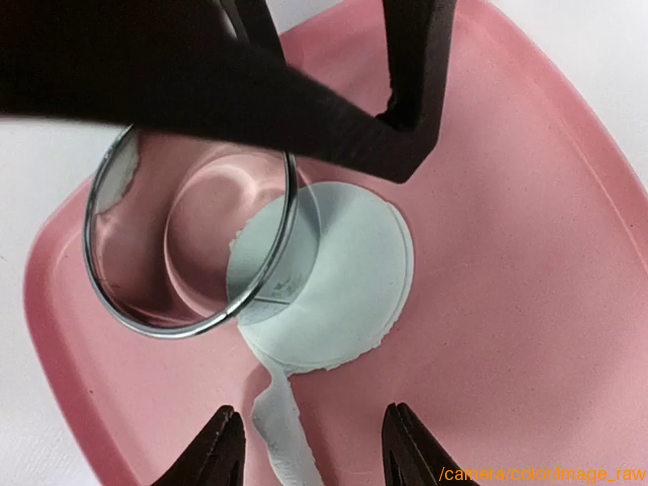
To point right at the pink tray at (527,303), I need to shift 63 mm to the right and 29 mm up.
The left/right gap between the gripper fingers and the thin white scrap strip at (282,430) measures 13 mm to the left.
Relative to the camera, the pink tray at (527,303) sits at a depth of 94 mm.
